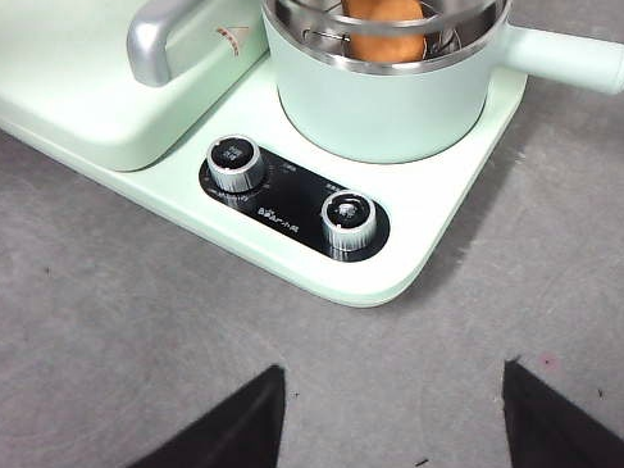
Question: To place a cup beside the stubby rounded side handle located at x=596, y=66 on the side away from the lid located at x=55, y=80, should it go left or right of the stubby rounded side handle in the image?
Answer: right

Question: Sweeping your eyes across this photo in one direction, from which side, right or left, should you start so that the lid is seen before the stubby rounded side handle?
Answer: left

